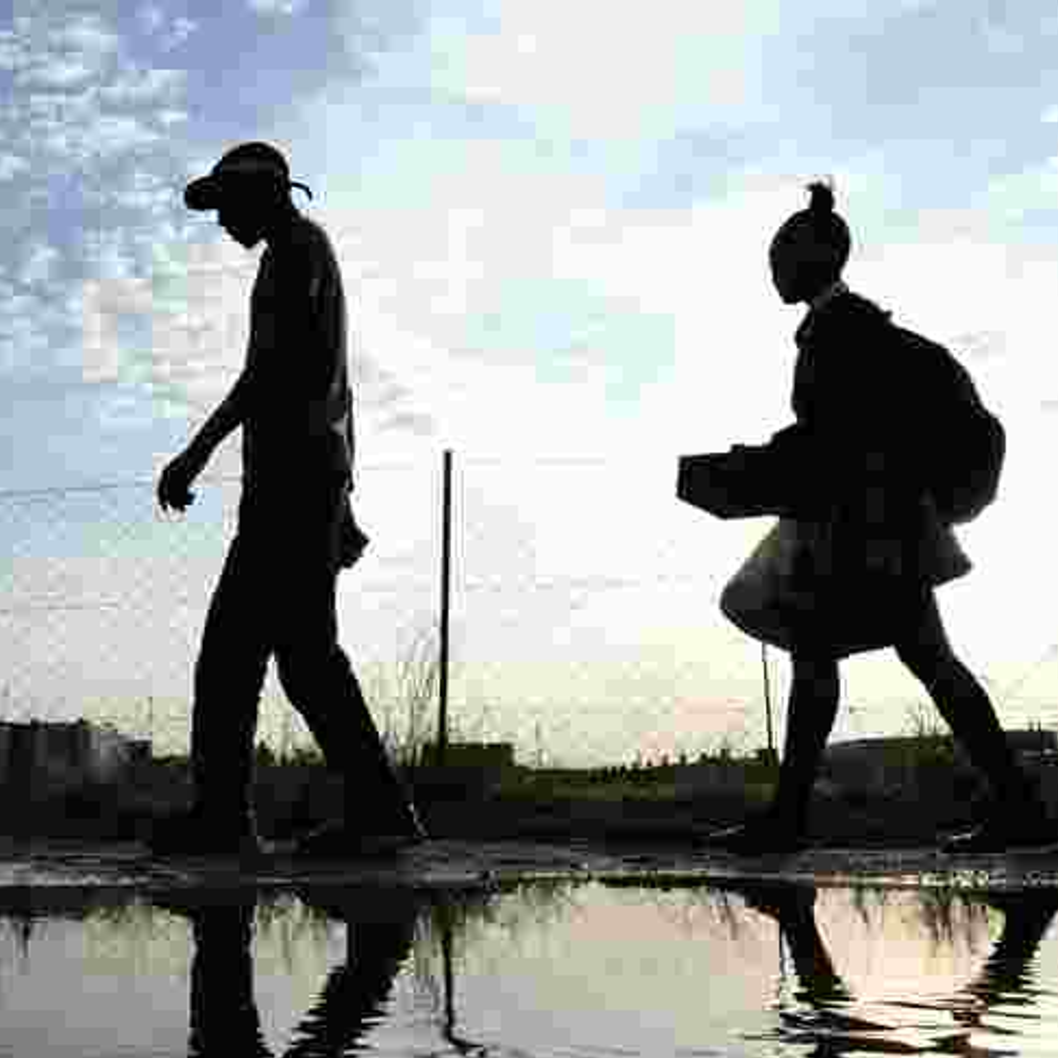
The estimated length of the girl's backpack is 0.49 m.
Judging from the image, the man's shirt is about 0.64 m long.
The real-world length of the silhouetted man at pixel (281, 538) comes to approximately 1.67 m.
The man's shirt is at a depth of 4.62 m.
